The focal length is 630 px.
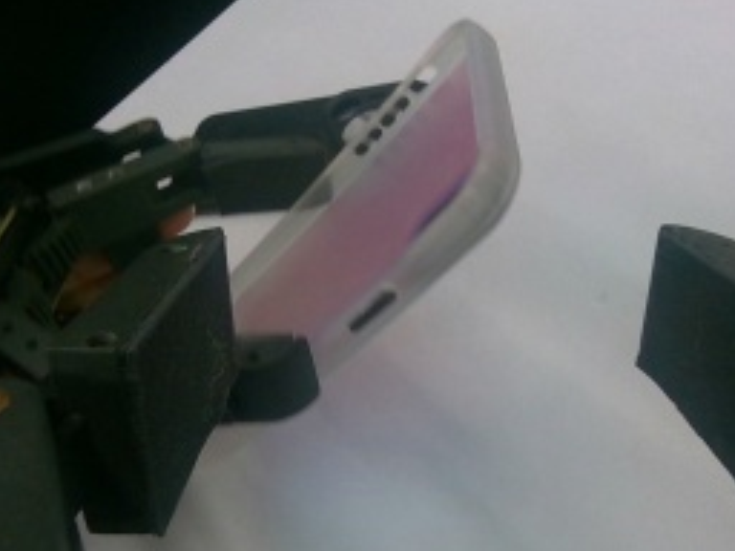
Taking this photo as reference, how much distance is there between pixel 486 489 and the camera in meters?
0.218

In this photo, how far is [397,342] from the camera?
0.268 meters

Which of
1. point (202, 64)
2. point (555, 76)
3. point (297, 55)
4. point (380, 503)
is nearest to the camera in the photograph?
point (380, 503)

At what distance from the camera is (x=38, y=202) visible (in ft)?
0.628

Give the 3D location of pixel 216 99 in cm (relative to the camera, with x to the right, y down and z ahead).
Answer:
(-10.4, -12.3, 43.9)

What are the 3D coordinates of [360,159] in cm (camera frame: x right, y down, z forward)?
(-0.2, -3.5, 18.9)

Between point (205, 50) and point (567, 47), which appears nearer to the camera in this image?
point (567, 47)

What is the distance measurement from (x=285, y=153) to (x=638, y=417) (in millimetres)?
148

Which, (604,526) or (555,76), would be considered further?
(555,76)

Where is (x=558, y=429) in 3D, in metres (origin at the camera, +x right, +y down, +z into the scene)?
(0.068, 0.055, 0.219)

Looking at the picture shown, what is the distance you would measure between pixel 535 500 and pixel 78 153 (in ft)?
0.622

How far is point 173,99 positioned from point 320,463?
1.051ft

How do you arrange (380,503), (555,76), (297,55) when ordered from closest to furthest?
(380,503) → (555,76) → (297,55)

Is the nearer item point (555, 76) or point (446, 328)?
point (446, 328)

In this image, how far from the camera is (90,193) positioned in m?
0.191

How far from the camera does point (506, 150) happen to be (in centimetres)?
12.3

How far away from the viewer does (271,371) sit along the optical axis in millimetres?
141

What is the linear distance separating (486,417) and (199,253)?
0.164 meters

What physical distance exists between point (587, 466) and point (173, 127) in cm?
35.7

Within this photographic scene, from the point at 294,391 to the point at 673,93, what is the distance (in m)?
0.235

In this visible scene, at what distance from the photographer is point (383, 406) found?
254 millimetres

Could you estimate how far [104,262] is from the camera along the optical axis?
0.207 m

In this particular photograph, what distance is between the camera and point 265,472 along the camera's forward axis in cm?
26.0
